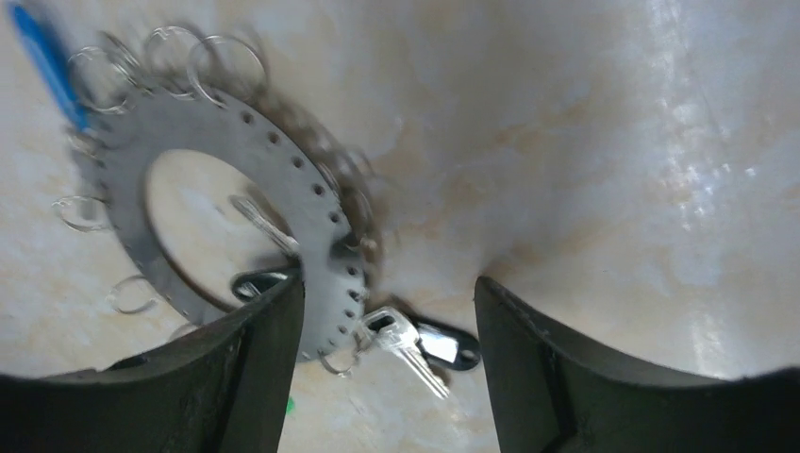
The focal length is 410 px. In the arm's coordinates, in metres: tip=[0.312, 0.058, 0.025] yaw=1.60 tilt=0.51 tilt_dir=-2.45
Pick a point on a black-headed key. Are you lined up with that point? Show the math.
Black-headed key: pixel (412, 340)
Where the gripper would land: (399, 269)
Gap right in the image ≈ 0.006 m
Gap up in the image ≈ -0.033 m
Image right, in the arm's axes = (cos(yaw), sin(yaw)) = (cos(1.60), sin(1.60)) = (-0.029, 1.000)
Image up, in the arm's axes = (-sin(yaw), cos(yaw)) = (-1.000, -0.029)
Move = gap right × image right + gap up × image up = 0.006 × (-0.029, 1.000) + (-0.033) × (-1.000, -0.029) = (0.033, 0.007) m
Goal = tip + move = (0.312, 0.058) + (0.033, 0.007) = (0.345, 0.065) m
Length of the move = √(0.033² + 0.007²) = 0.034 m
Lined up (within 0.02 m)? 0.034 ≥ 0.02, so no
